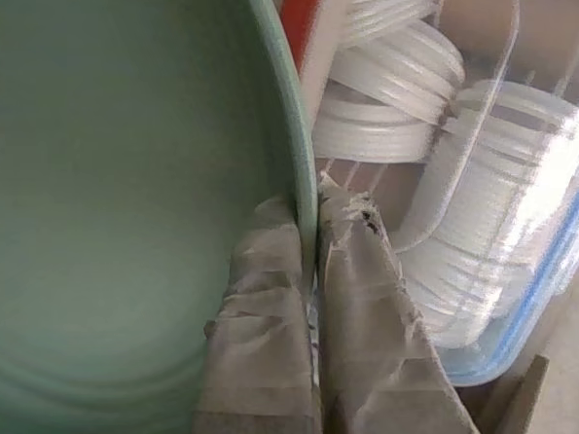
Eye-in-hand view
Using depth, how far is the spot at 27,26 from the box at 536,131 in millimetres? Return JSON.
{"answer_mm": 253}

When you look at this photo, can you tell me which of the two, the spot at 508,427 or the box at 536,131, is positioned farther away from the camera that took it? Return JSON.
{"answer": "spot at 508,427"}

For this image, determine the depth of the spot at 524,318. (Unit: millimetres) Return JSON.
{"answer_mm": 344}

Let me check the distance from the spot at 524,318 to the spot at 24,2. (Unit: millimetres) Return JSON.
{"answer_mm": 292}

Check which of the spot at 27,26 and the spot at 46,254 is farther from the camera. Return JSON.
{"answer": "spot at 46,254"}

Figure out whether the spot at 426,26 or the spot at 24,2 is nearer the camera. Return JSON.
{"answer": "spot at 24,2"}

